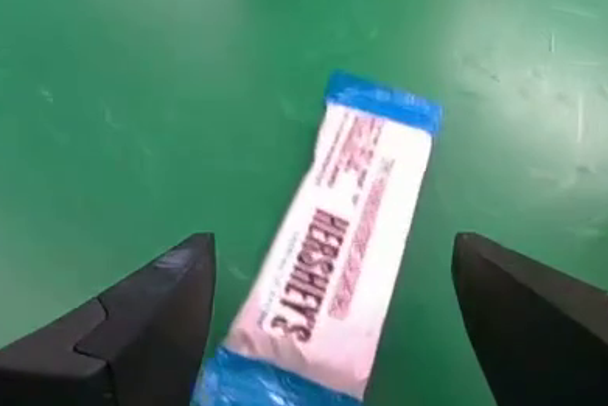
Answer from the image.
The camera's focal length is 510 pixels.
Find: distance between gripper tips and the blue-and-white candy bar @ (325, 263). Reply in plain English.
The separation between the fingertips and the blue-and-white candy bar @ (325, 263) measures 1.2 cm.
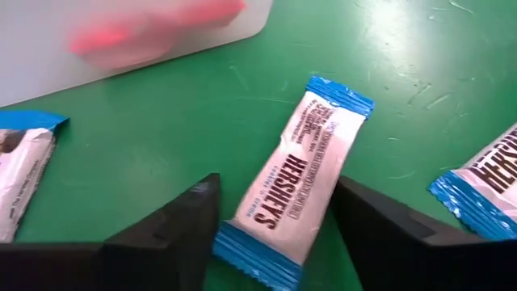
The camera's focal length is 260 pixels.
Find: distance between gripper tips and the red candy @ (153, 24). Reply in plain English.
The separation between the fingertips and the red candy @ (153, 24) measures 9.6 cm.
